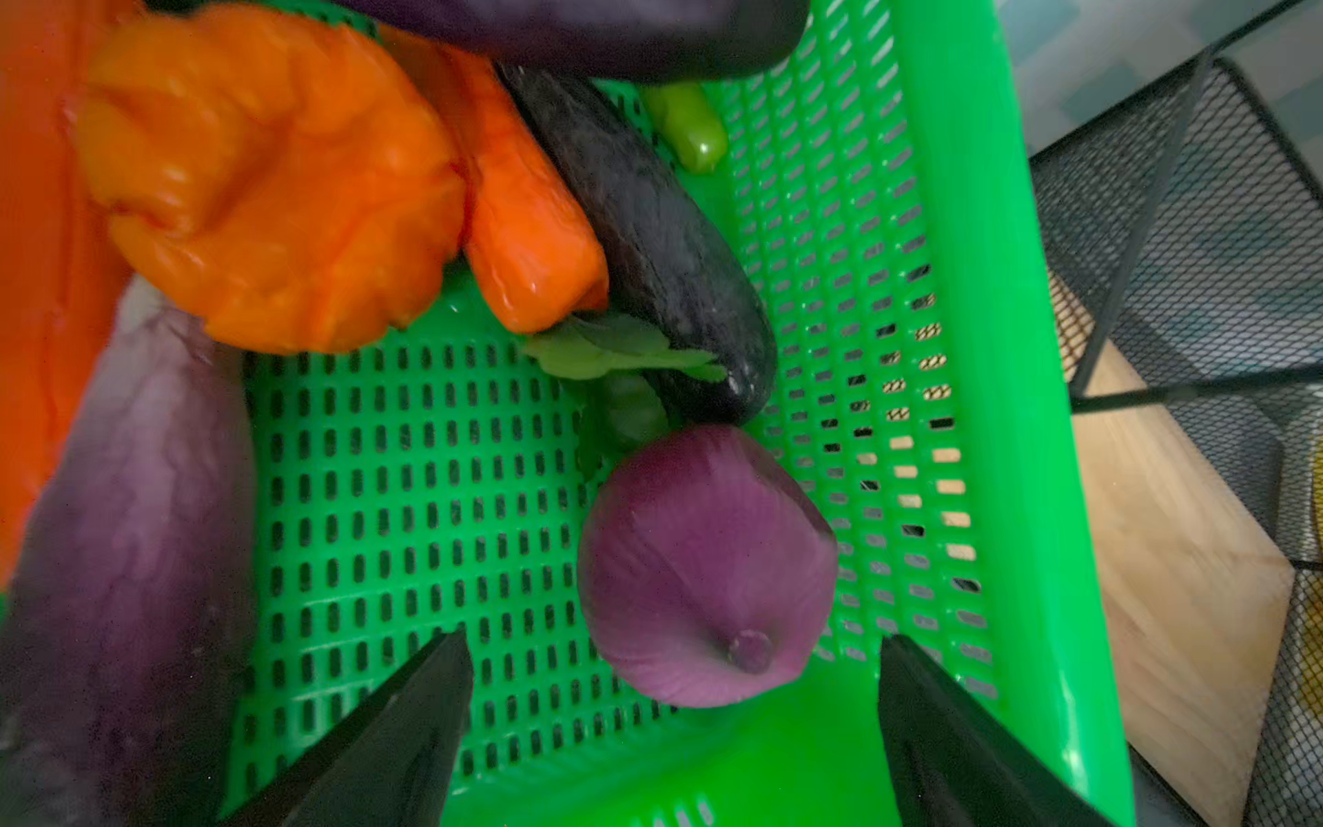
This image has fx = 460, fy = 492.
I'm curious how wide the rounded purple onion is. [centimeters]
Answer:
Around 6.7cm.
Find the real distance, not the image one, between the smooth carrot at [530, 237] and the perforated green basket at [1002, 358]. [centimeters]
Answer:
Around 12.1cm.
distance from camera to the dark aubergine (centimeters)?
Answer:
Around 14.2cm.
